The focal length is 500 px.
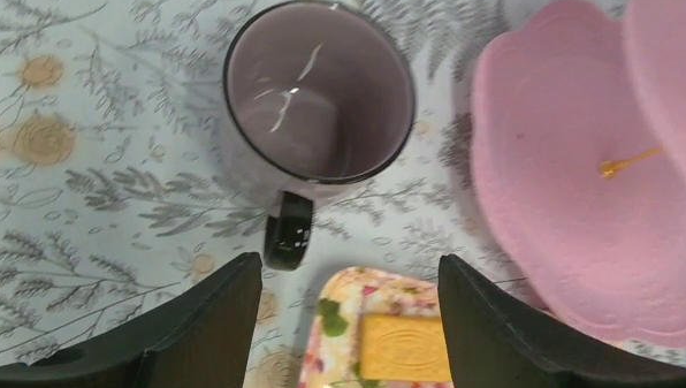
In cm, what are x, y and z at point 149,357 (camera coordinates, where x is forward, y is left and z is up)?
(7.4, 2.9, -2.4)

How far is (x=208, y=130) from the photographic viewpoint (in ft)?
0.945

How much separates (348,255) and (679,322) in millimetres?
243

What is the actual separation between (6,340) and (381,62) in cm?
22.3

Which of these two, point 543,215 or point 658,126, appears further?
point 543,215

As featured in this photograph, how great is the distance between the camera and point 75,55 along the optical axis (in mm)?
276

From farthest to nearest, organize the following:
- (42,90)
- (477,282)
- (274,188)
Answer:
(42,90)
(274,188)
(477,282)

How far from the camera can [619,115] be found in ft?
1.256

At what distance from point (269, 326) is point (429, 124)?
0.546 feet

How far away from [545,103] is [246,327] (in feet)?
1.008

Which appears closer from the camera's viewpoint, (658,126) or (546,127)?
(658,126)

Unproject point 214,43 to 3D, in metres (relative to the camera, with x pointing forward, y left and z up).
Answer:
(0.302, 0.077, 0.091)

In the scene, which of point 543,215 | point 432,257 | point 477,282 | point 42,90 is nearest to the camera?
point 477,282

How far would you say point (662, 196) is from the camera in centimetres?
37.5

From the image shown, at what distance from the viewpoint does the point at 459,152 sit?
335 mm

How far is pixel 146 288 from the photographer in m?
0.258

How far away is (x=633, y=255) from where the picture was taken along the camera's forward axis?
353mm

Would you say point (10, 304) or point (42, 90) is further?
point (42, 90)

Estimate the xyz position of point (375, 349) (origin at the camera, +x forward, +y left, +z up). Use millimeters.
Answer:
(272, -18, -86)

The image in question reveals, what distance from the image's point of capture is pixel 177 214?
0.891 feet

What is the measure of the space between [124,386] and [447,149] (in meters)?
0.291

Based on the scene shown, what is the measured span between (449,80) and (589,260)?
0.161 metres

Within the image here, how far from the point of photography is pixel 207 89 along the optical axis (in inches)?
11.56
